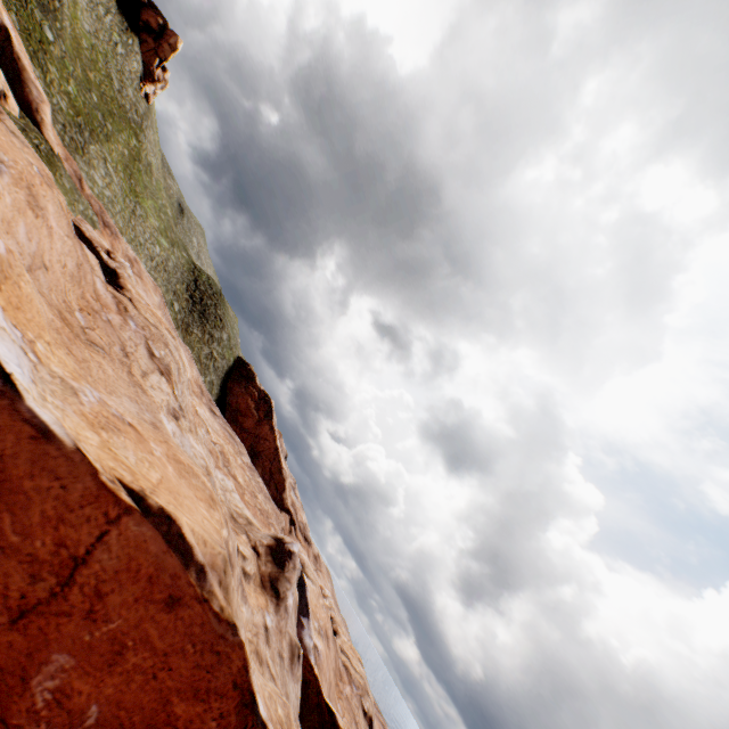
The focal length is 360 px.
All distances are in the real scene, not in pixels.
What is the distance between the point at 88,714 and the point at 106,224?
35955 mm

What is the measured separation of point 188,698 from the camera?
9.31 meters

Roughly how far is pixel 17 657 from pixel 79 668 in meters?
1.24

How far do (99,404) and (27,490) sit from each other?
12.9ft

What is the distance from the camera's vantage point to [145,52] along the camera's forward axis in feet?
188

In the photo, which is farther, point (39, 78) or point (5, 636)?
point (39, 78)

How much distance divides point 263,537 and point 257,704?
16499 mm

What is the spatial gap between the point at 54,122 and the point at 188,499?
36.2m

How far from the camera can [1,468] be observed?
299 inches

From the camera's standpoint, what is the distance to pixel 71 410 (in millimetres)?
9648

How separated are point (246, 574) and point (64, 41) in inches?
2075

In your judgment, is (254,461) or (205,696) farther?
(254,461)

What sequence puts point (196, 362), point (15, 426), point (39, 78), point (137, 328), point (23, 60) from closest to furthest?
point (15, 426) < point (137, 328) < point (23, 60) < point (39, 78) < point (196, 362)

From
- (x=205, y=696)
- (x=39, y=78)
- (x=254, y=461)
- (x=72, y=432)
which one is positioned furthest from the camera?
(x=254, y=461)

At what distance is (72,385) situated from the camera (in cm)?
1070

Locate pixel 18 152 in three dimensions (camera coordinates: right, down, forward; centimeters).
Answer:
(-1354, -832, 1427)

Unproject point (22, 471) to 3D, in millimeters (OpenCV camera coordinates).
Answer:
(-7256, 2258, 7727)

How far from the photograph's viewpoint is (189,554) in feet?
31.2

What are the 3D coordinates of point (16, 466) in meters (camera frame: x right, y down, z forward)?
(-7.34, 2.15, 7.68)

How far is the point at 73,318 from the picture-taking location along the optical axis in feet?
50.3

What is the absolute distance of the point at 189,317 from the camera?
4825cm

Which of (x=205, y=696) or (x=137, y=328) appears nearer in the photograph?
(x=205, y=696)

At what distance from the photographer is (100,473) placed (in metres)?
8.44
